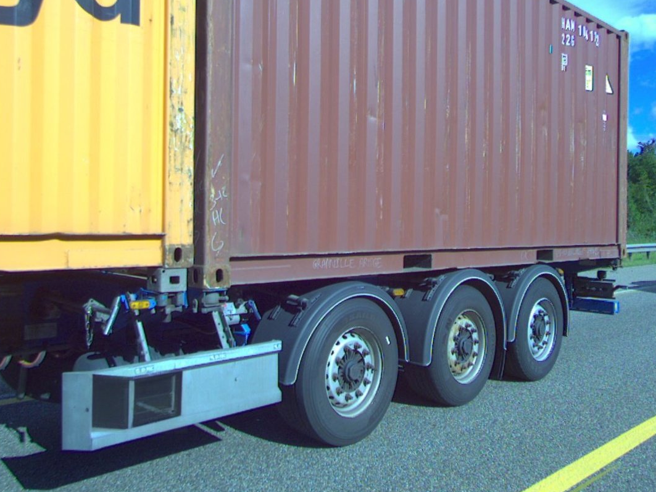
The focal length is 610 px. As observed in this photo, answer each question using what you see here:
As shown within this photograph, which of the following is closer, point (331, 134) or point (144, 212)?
point (144, 212)

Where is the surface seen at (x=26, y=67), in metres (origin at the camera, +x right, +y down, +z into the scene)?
(-1.32, -0.75, 2.55)

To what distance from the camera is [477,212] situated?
5279 millimetres

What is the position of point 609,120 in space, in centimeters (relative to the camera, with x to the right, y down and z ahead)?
(310, -135, 707)

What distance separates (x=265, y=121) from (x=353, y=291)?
1.28 metres

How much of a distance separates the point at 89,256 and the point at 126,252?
0.63ft

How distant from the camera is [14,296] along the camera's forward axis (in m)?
3.49

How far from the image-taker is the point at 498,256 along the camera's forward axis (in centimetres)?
556

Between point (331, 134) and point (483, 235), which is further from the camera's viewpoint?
point (483, 235)

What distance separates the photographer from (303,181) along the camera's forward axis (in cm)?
382

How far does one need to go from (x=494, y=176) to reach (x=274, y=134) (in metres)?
2.49

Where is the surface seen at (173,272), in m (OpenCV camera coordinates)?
(-0.80, 0.14, 3.14)

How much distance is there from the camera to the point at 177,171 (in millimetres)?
3149

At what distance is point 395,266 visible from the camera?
4.52 metres

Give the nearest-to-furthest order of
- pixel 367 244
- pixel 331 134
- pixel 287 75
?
pixel 287 75, pixel 331 134, pixel 367 244

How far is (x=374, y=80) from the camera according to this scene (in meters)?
4.28

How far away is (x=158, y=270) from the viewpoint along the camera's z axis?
3.25 meters

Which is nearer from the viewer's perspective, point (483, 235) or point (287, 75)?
point (287, 75)

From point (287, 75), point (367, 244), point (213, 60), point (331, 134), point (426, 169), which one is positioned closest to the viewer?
point (213, 60)

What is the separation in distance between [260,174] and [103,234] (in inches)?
40.0

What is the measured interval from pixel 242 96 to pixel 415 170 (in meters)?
1.63

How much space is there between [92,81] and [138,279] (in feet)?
3.70

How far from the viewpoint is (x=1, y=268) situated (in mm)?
2537
